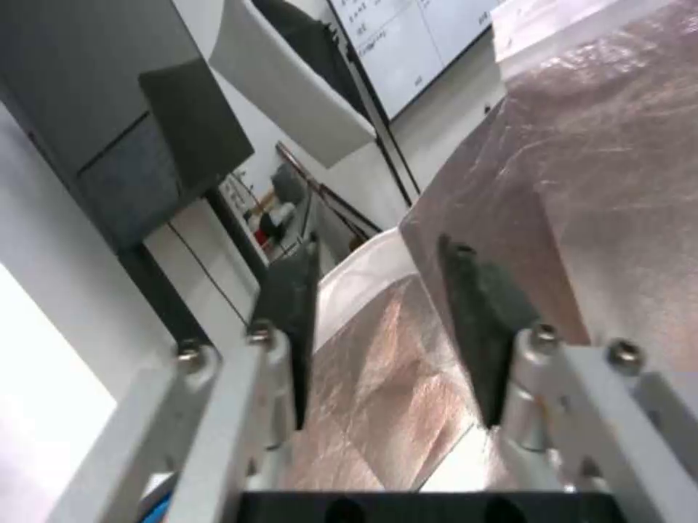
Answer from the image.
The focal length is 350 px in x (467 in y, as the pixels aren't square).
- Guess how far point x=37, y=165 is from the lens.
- About 71.1 cm.
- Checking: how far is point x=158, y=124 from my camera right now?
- Maybe 79.4 cm.
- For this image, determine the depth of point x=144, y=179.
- Point x=144, y=179 sits about 72.0 cm away.
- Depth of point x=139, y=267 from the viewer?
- Point x=139, y=267 sits about 70.0 cm away.
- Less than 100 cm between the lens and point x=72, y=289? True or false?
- True.
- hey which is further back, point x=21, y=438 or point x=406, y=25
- Probably point x=406, y=25.
